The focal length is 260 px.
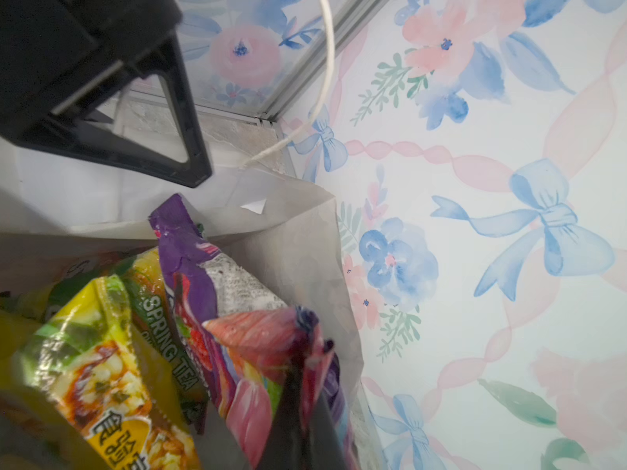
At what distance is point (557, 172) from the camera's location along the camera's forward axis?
0.338 meters

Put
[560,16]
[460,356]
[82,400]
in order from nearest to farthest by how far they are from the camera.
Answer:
[82,400], [560,16], [460,356]

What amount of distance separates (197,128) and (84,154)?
0.045 m

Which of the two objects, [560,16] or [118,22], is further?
[560,16]

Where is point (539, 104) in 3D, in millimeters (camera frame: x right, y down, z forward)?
(282, -152, 340)

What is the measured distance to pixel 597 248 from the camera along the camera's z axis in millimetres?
324

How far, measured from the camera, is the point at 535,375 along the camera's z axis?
0.375m

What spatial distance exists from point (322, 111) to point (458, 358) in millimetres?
497

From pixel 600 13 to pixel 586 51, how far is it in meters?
0.034

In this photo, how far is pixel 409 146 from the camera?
447 millimetres

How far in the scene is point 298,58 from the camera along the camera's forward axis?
0.523 meters

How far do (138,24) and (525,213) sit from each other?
1.449ft

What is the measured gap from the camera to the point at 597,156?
1.036 feet

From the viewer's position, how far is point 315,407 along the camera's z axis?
2.85 inches

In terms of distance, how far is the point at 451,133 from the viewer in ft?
1.332

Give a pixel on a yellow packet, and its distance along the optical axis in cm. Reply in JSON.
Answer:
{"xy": [89, 366], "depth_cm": 10.7}

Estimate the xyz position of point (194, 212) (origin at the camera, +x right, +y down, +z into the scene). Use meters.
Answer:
(-0.081, -0.014, 0.176)

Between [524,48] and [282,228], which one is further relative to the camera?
[524,48]
